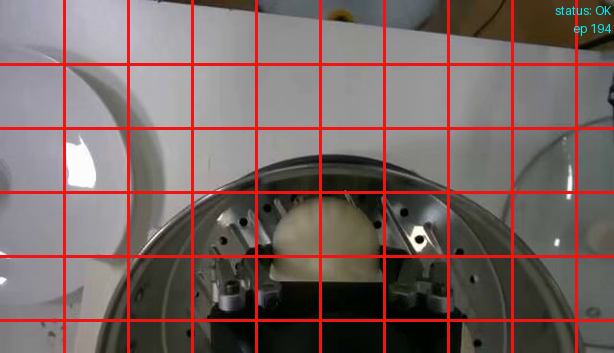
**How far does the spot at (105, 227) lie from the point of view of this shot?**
Roughly 15.7 inches.

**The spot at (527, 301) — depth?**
Roughly 8.4 inches.

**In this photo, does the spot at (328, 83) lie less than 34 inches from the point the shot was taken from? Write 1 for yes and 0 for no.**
1

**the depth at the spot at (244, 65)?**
Roughly 15.1 inches.

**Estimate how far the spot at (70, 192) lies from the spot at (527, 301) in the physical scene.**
Roughly 19.5 inches.

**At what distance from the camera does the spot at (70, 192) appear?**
Roughly 15.8 inches.

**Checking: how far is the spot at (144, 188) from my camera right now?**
Roughly 15.8 inches.

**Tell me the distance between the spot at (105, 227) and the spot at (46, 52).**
Roughly 8.9 inches.

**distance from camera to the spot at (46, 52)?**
Roughly 15.2 inches.

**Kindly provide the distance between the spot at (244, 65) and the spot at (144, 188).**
Roughly 7.8 inches.

